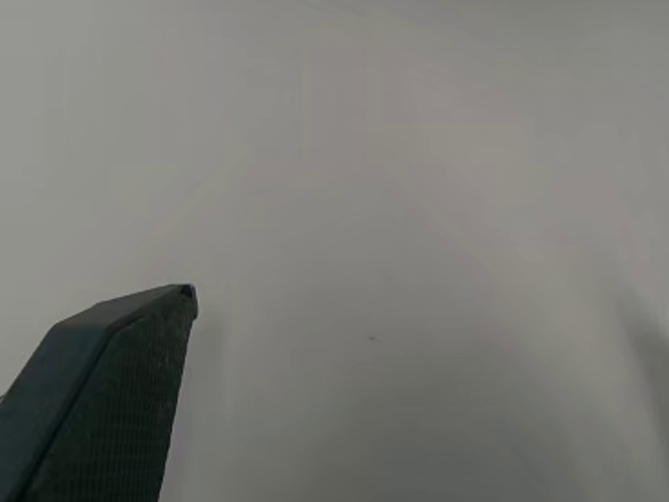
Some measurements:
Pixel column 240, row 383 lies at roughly 11 centimeters from the camera.
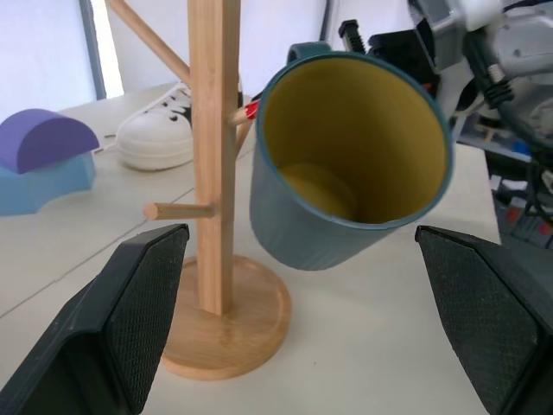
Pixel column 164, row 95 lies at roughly 53 centimeters from the camera.
